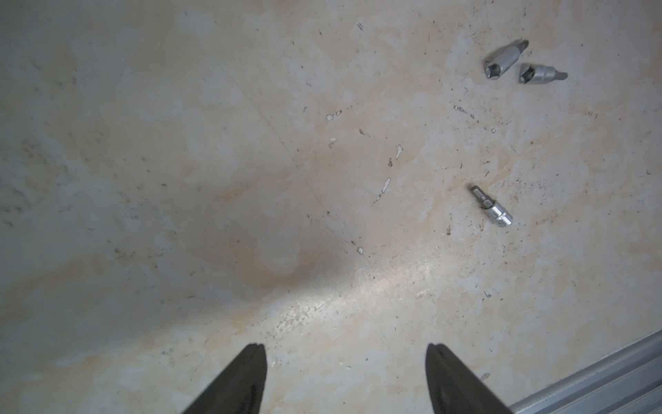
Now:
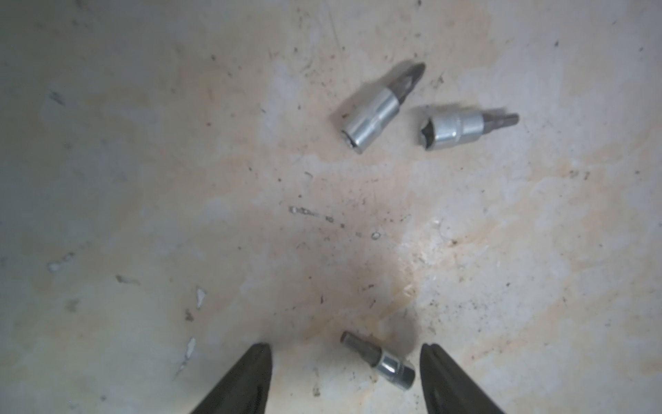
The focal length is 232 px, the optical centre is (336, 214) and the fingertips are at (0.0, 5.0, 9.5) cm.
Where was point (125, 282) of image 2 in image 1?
[363, 134]
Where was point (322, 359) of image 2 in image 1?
[455, 207]
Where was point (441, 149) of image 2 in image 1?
[530, 86]
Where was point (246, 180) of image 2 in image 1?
[436, 86]
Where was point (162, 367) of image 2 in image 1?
[367, 196]
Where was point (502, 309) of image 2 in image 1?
[553, 191]
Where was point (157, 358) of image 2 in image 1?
[366, 189]
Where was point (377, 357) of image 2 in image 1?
[492, 204]
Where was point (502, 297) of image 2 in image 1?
[554, 183]
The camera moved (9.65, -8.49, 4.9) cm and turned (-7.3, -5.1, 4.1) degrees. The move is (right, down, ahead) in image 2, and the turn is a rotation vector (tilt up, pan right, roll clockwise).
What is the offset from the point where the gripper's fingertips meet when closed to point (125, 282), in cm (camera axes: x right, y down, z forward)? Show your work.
Match in image 1: (363, 134)
Lens distortion: small
Corrected for the turn = (363, 134) rotated by (7.3, 5.1, -4.1) degrees = (379, 95)
Shift in x = 379 - 125 = 254 px
Pixels from centre = 379 - 336 = 43 px
Depth = (focal length * move right - pixels from centre * move ahead) / shift = (232 * 9.65 - 43 * 4.9) / 254 = (2238.8 - 210.7) / 254 = 2028.1 / 254 = 8.0 cm
Right of the camera = (x - centre x) * depth / focal length = (125 - 336) * 8.0 / 232 = -7.3 cm
Down from the camera = (y - centre y) * depth / focal length = (282 - 214) * 8.0 / 232 = 2.3 cm
From the fingertips = (right, down, depth) - fingertips = (-7.3, 2.3, 8.0) - (0.0, 5.0, 9.5) = (-7.3, -2.7, -1.5) cm
Between the fingers? no
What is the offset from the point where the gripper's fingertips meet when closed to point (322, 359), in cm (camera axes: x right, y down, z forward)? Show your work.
Match in image 1: (455, 207)
Lens distortion: small
Corrected for the turn = (455, 207) rotated by (7.3, 5.1, -4.1) degrees = (482, 166)
Shift in y = 166 - 359 = -193 px
Pixels from centre = 166 - 214 = -48 px
Depth = (focal length * move down - pixels from centre * move ahead) / shift = (232 * (-8.49) - (-48) * 4.9) / (-193) = (-1969.68 - (-235.2)) / (-193) = -1734.48 / (-193) = 9.0 cm
Right of the camera ≈ -0.5 cm
Down from the camera ≈ 5.3 cm
From the fingertips = (right, down, depth) - fingertips = (-0.5, 5.3, 9.0) - (0.0, 5.0, 9.5) = (-0.5, 0.3, -0.5) cm
Between the fingers? yes
